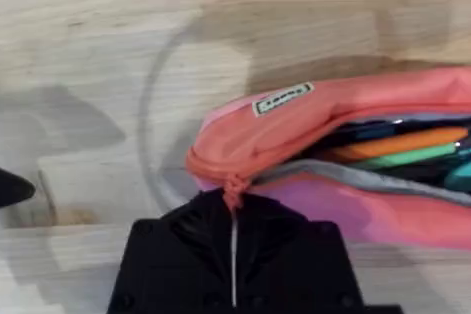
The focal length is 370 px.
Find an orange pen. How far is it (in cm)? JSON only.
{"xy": [398, 143], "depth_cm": 21.5}
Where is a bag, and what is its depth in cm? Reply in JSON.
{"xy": [308, 118], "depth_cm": 17.4}
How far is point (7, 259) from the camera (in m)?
0.296
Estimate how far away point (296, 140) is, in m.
0.176
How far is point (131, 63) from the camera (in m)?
0.253
